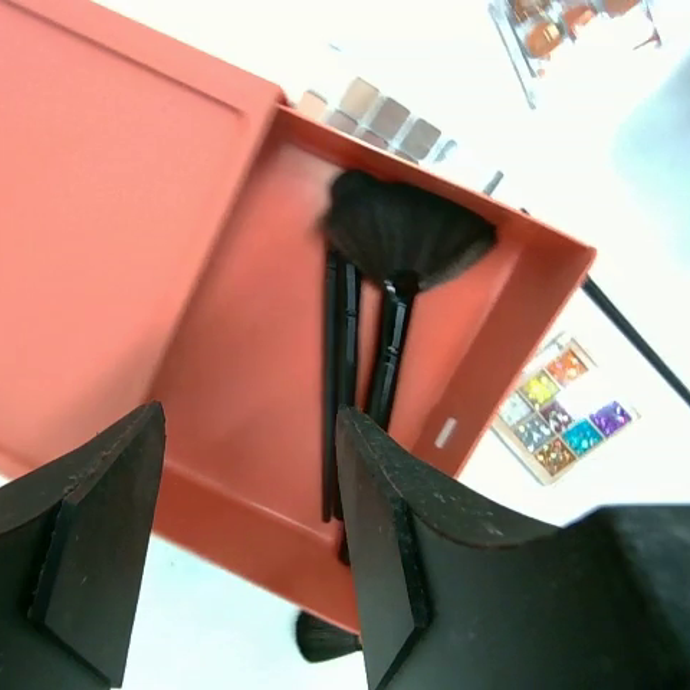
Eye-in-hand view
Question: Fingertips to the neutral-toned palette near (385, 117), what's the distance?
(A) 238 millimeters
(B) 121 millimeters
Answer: A

